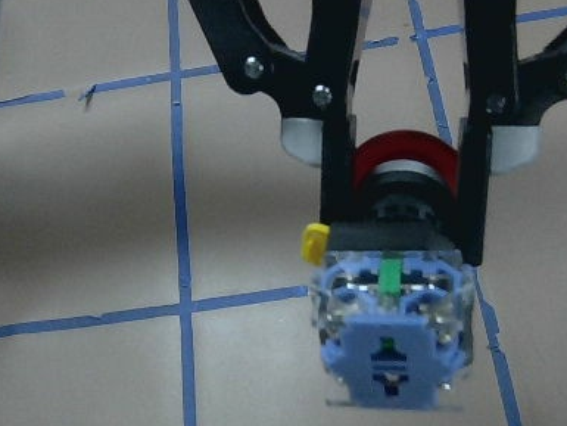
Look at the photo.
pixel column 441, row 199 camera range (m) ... 0.206
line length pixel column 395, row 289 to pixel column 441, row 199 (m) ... 0.045
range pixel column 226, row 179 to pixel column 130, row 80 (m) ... 0.157
